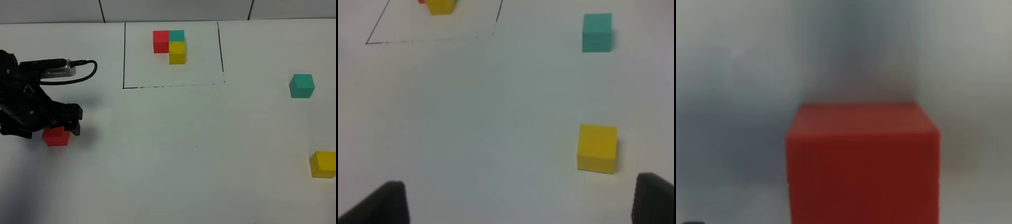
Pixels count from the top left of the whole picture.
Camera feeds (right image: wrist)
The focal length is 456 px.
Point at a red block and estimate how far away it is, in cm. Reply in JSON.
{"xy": [862, 186], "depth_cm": 12.8}
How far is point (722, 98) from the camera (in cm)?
16.4
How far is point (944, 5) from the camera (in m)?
0.160
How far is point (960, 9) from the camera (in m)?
0.161
